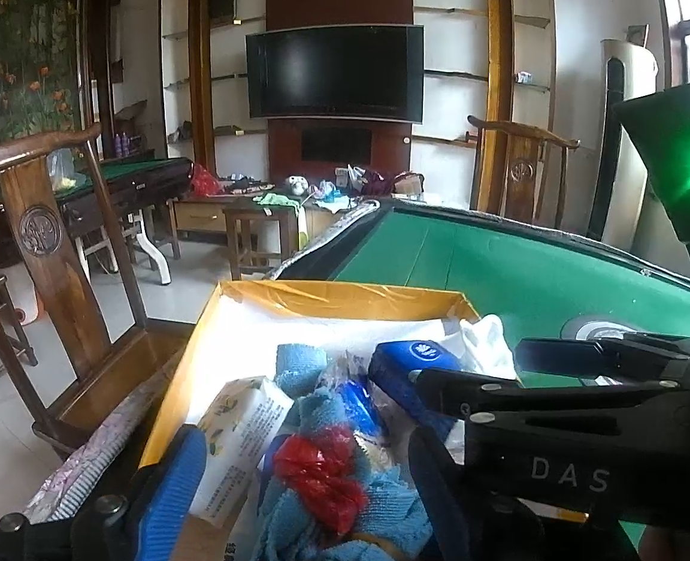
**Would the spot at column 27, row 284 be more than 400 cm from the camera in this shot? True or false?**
False

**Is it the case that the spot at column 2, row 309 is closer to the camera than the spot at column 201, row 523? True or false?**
False

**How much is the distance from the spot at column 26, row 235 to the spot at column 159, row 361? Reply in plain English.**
Roughly 39.4 cm in a straight line.

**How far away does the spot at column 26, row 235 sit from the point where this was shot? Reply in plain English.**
It's roughly 49.1 cm from the lens.

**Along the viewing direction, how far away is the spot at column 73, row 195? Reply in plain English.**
About 118.0 cm.

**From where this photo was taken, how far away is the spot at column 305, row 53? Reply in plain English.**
It's roughly 224.1 cm from the lens.

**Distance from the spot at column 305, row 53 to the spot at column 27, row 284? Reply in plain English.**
I get 236.2 cm.

